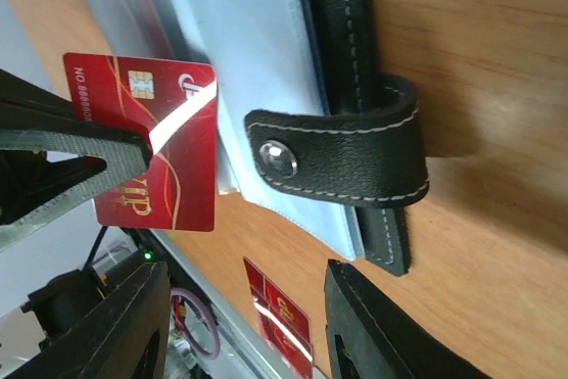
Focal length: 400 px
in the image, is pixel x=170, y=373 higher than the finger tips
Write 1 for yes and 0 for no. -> 0
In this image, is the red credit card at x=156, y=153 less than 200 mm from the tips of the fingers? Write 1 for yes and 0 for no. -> 1
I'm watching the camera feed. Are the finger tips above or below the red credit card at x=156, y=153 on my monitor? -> below
